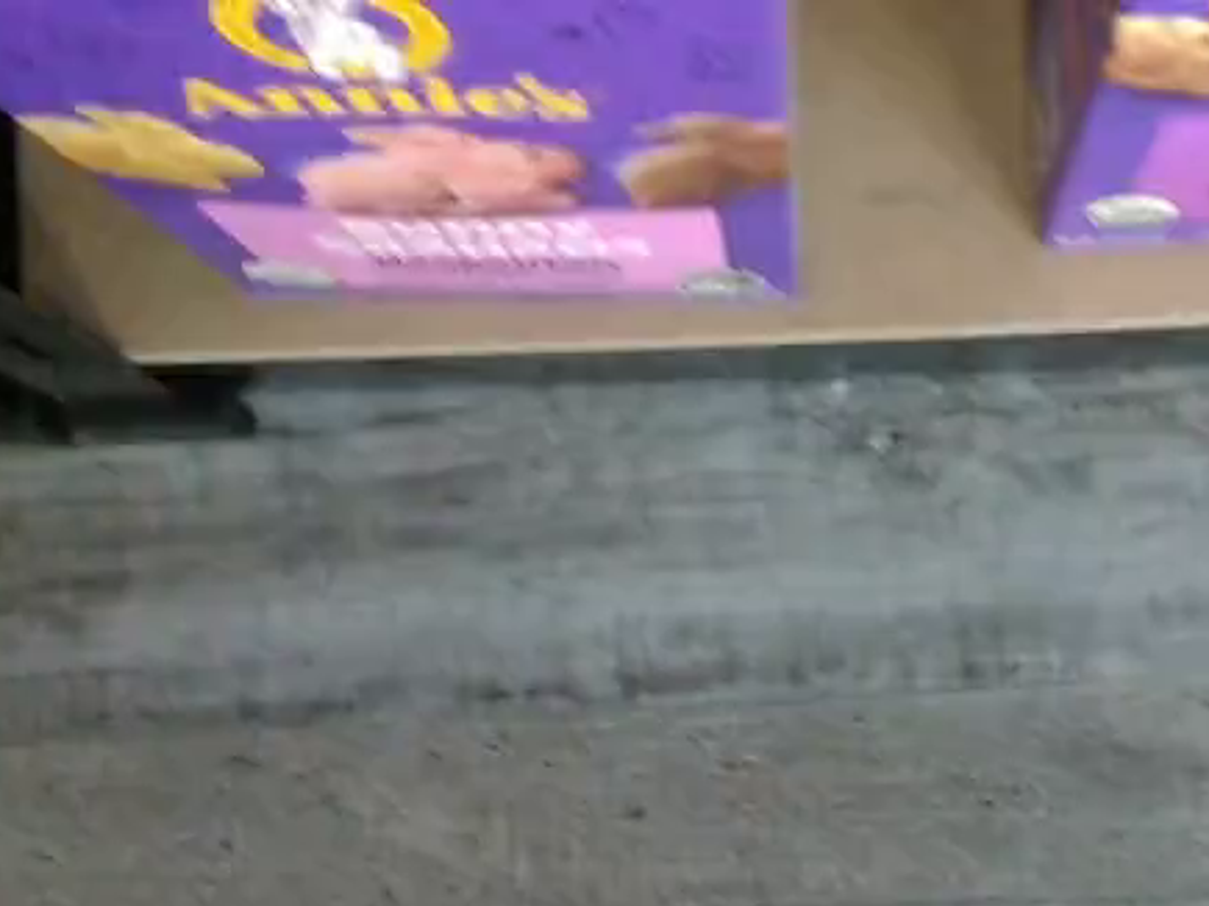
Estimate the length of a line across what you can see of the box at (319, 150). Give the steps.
Actual size ≈ 13.4 cm
Edge pixels: (59, 150), (787, 150)
Apparent size = 787 − 59 = 728 px
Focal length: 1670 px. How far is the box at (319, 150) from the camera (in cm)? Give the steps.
Distance = focal length × actual size / apparent size = 1670 × 13.4 / 728 = 30.7 cm
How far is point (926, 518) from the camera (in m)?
0.491
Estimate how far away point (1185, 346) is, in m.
0.493
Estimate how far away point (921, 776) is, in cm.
48.5
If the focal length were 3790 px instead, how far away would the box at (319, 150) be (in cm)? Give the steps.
Distance = focal length × actual size / apparent size = 3790 × 13.4 / 728 = 69.8 cm
